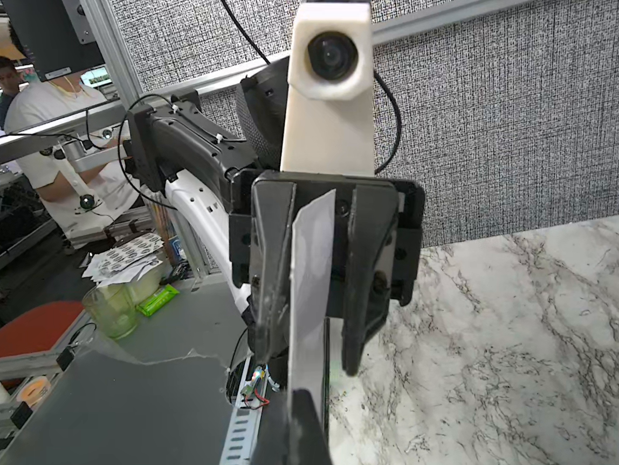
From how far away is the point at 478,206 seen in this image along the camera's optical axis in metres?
0.793

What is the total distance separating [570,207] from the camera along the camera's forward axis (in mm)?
779

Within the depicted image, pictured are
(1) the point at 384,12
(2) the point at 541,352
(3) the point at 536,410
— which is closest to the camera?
(3) the point at 536,410

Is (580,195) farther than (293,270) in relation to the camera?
Yes

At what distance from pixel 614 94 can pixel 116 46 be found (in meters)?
0.927

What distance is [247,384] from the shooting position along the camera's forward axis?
578 mm

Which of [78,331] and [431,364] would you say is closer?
[431,364]

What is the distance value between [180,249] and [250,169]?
0.638 meters

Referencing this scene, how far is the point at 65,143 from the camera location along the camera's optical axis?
800 mm

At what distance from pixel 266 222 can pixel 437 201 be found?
70.5cm

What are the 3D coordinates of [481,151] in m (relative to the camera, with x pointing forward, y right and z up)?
(0.738, 0.345, 0.154)

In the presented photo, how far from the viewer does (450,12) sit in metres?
0.609

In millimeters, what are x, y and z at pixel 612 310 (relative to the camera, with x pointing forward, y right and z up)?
(534, 421, -100)

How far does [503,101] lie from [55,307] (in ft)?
4.675

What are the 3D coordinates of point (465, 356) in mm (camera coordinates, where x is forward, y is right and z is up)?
(530, 217, -160)

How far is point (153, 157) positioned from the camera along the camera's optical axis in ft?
1.485

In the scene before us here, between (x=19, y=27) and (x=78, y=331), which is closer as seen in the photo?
(x=19, y=27)

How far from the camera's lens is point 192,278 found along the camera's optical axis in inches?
35.42

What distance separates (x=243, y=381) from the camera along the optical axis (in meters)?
0.585

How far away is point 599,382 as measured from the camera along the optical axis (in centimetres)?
45.8

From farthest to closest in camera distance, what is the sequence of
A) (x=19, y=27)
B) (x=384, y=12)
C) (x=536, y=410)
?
(x=19, y=27)
(x=384, y=12)
(x=536, y=410)

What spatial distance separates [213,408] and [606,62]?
2.813 feet

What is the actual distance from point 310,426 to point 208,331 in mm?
677
